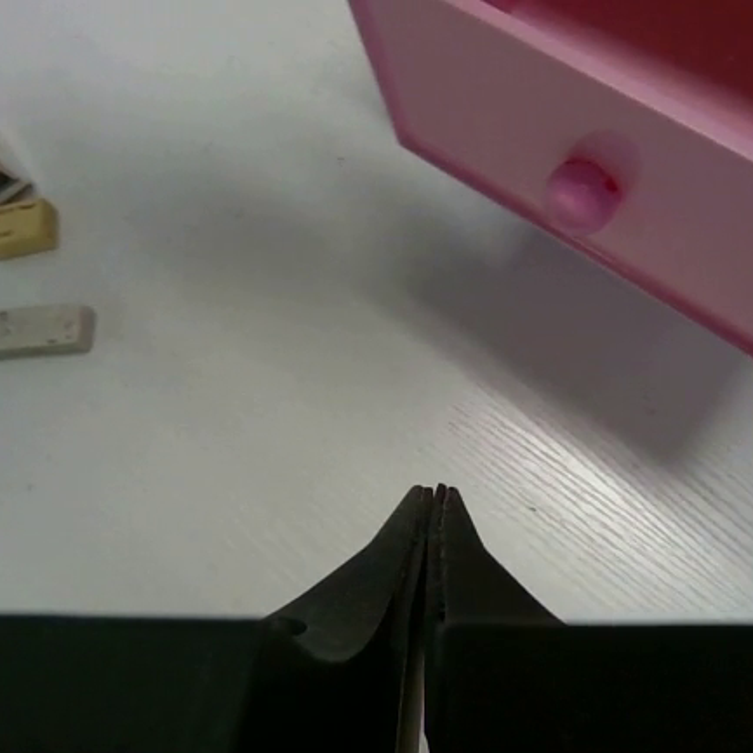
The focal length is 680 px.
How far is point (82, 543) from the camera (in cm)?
29.3
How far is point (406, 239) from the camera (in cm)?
31.0
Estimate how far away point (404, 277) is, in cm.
30.6
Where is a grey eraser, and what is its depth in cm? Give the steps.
Pixel: (51, 329)
Endpoints: (31, 306), (35, 355)
Size in the image = √((35 - 31)² + (355 - 306)²) = 49 px
True size ≈ 2.3 cm
Distance = focal length · true size / size in the image = 680 · 2.3 / 49 = 31.9 cm
